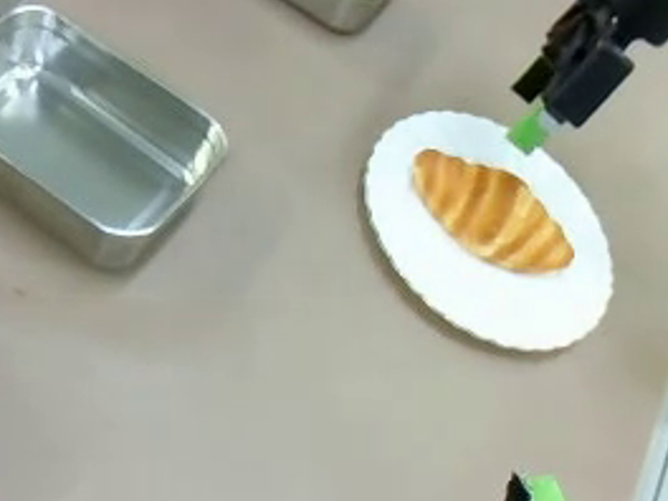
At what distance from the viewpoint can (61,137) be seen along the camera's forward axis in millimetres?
618

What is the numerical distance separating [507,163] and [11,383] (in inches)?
18.28

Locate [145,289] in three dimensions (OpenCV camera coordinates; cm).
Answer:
(-12.1, 2.5, 58.4)

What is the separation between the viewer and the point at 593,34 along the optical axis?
60.1 centimetres

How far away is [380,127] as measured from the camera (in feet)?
2.507

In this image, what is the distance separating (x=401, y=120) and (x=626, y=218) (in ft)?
0.808

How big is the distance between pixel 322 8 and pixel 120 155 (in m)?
0.256

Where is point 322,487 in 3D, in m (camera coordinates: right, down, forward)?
(-0.005, 0.146, 0.558)

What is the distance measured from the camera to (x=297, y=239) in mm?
661

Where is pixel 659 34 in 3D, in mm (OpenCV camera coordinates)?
(224, -145, 589)

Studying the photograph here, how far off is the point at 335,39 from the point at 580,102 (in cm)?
28.0

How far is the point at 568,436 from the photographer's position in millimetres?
665

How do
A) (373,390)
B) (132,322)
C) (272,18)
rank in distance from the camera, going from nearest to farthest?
(132,322) → (373,390) → (272,18)

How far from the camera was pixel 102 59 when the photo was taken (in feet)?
2.026

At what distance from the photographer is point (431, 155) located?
73.4 cm

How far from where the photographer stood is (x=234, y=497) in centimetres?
52.9

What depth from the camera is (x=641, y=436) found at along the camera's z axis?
69.9 centimetres

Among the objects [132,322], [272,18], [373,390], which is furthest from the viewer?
[272,18]

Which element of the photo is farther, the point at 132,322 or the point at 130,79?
the point at 130,79

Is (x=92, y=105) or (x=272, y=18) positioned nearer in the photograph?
(x=92, y=105)

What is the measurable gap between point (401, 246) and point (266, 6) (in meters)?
0.266

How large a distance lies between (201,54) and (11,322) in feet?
0.977
